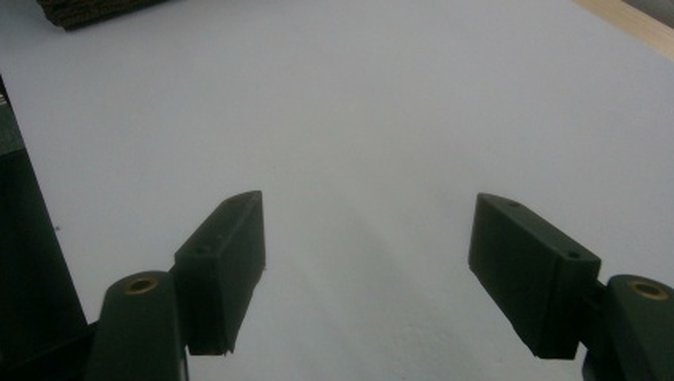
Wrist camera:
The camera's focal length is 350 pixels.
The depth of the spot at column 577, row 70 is 0.30 m.
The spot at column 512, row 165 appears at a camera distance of 0.25 m.
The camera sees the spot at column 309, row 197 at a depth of 0.23 m.
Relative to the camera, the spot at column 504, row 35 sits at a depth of 0.32 m.
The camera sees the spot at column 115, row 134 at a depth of 0.25 m.
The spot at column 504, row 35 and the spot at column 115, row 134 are 0.34 m apart.
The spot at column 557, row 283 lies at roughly 0.07 m from the camera.
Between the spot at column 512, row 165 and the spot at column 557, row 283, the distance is 0.20 m.
